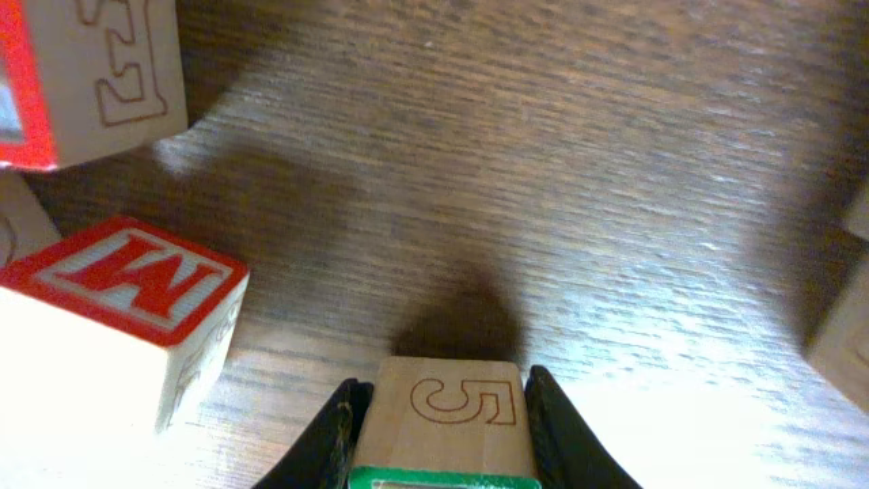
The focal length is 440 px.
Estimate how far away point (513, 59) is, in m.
0.077
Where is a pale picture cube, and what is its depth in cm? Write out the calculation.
Position in the image: (444, 436)
Edges: (364, 423), (527, 423)
Apparent span = 527 - 364 = 163 px
Actual span ≈ 2.8 cm
Distance from the camera = focal length × actual span / apparent span = 440 × 2.8 / 163 = 7.6 cm
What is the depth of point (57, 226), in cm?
9.5
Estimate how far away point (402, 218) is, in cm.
9.0
